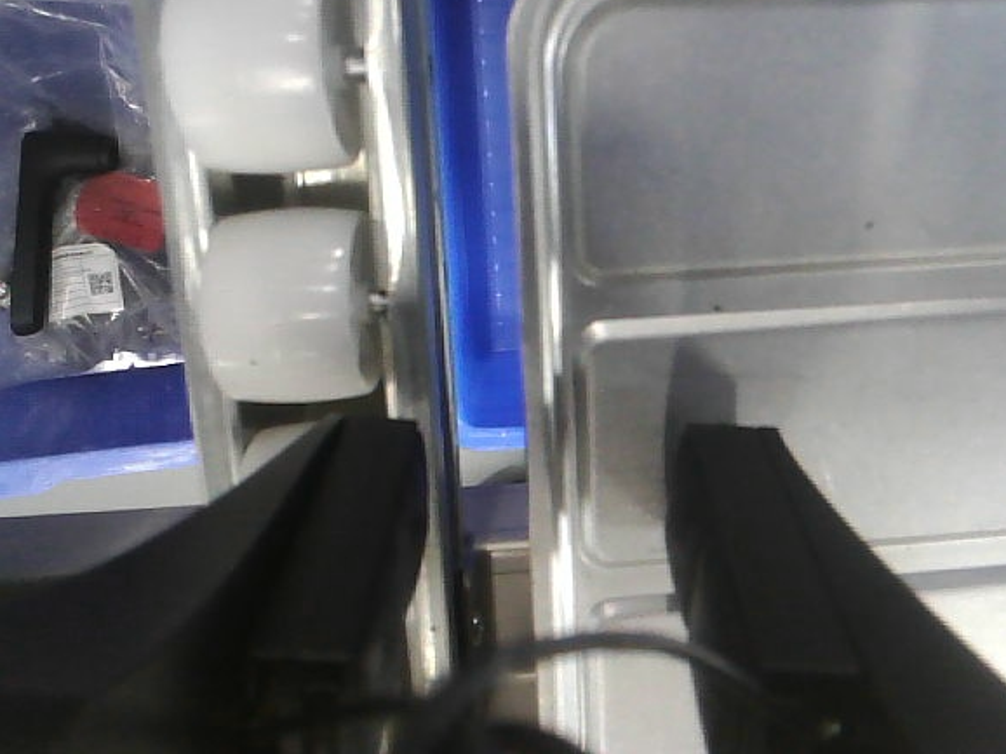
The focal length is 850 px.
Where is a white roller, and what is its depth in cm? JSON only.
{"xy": [253, 32], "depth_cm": 12.4}
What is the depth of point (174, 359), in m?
0.594
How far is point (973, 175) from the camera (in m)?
0.121
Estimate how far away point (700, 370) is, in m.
0.126
